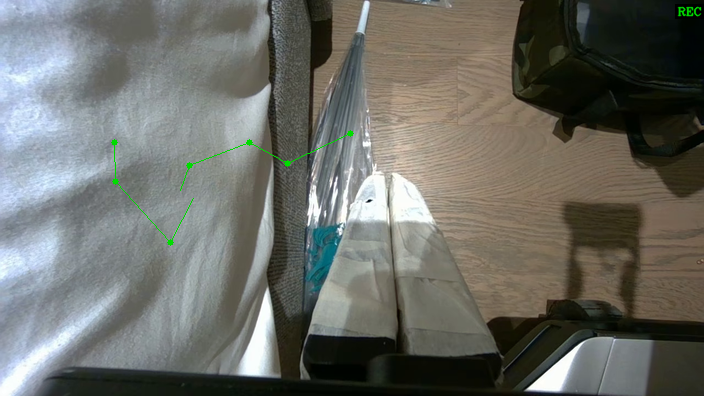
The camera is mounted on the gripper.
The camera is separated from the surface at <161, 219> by 147 mm.
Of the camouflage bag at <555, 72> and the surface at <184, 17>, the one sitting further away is the camouflage bag at <555, 72>.
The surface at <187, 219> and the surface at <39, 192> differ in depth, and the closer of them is the surface at <39, 192>.
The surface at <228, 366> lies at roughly 240 mm from the camera.
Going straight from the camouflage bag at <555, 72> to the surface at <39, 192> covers 632 mm.
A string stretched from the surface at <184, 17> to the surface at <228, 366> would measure 211 mm.
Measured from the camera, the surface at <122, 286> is 126 mm away.
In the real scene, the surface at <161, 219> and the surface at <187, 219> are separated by 17 mm, point to point.
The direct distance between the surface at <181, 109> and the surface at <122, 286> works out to 83 mm.
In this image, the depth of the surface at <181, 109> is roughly 165 mm.
